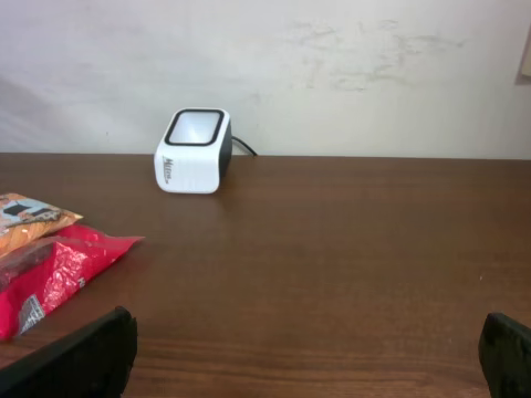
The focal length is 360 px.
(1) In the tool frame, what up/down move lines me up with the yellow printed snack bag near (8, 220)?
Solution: 4.1 inches down
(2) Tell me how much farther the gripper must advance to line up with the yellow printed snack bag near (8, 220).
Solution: 9.9 inches
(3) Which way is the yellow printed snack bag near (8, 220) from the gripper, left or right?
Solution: Left
